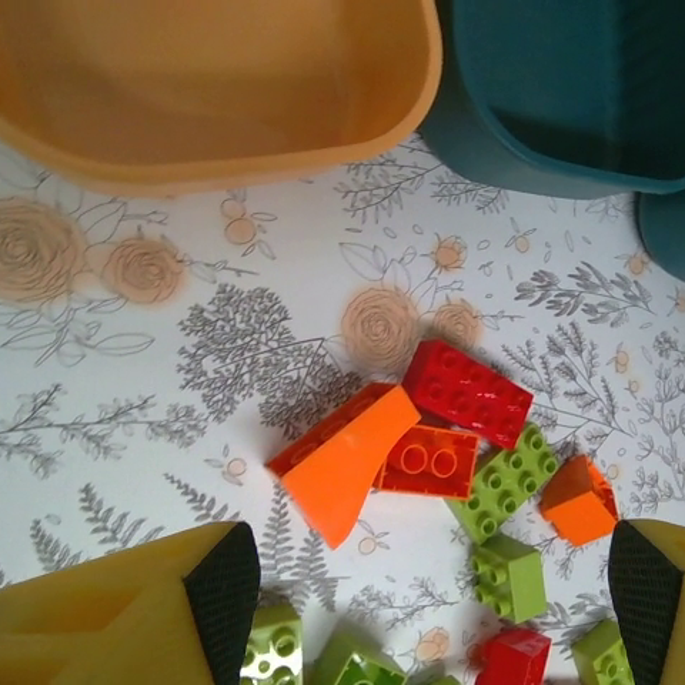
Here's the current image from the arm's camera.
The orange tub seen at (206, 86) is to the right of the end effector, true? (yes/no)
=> No.
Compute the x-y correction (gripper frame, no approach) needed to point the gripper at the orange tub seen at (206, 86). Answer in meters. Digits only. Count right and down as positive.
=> [-0.094, -0.068]
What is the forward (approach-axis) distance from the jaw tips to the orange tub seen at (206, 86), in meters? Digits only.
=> 0.188
